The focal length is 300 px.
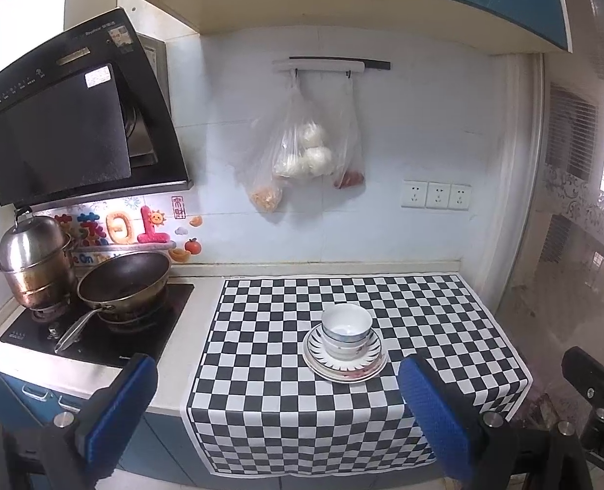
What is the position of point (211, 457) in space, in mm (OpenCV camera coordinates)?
(-247, 603, 667)

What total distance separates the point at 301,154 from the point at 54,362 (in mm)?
1003

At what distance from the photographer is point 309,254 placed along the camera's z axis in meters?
1.12

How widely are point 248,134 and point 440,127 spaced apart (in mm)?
650

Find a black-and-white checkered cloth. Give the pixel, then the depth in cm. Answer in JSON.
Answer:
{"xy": [264, 307], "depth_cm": 91.3}

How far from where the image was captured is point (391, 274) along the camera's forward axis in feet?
3.58

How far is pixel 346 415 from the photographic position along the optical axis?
582mm

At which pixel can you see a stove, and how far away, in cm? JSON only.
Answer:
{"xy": [97, 322], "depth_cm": 81.3}

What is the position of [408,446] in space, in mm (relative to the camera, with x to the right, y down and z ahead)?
(311, 548, 657)

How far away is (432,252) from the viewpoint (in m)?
1.12

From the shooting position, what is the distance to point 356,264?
1.13m

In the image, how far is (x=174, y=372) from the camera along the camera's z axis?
2.216 ft

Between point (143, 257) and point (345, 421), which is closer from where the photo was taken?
point (345, 421)

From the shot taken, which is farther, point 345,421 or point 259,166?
point 259,166

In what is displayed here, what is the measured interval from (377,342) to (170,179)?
0.77 metres

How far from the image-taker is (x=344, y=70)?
0.80 m

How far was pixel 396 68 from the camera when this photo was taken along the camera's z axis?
2.689ft

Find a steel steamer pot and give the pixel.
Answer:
(34, 258)

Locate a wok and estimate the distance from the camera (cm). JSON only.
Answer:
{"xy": [124, 280], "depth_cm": 91.2}

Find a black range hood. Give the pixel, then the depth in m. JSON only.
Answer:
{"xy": [68, 121], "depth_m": 0.608}

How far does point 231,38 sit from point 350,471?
4.592ft
